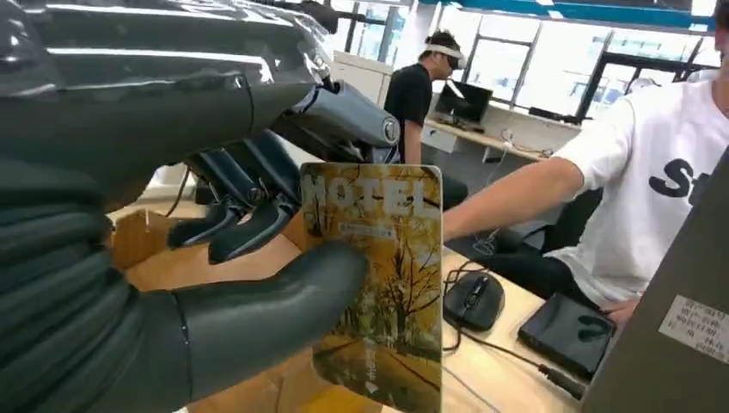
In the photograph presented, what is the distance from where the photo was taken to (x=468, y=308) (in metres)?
0.379

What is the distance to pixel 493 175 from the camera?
6.779ft
